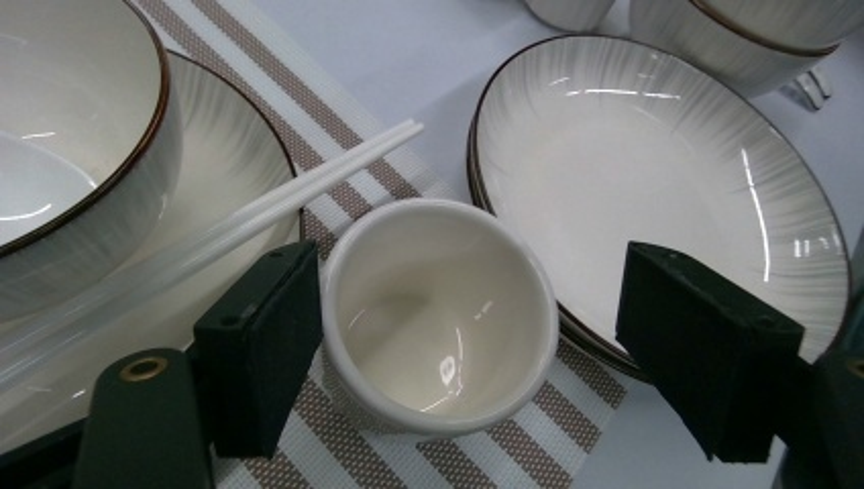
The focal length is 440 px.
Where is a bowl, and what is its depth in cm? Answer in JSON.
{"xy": [439, 312], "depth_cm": 17.0}
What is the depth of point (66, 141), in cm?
16.6
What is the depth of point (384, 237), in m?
0.130
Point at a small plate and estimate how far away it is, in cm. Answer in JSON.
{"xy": [235, 155], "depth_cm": 18.1}
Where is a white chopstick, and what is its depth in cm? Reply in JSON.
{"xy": [56, 329], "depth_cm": 12.0}
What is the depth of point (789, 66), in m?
0.230
